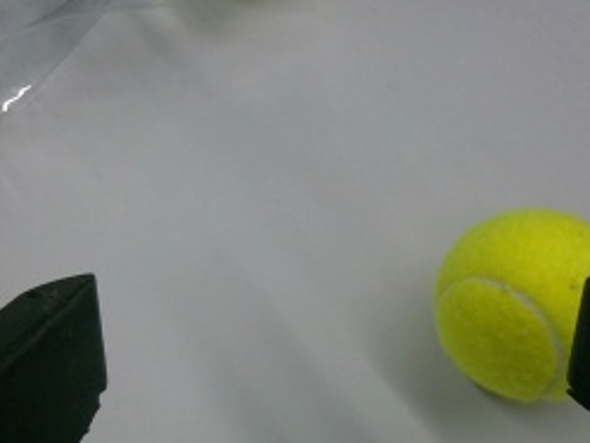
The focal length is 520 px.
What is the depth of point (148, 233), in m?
0.242
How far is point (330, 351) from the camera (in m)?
0.211
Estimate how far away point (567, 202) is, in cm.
24.0
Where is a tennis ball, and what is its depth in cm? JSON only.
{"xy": [522, 259], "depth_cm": 15.7}
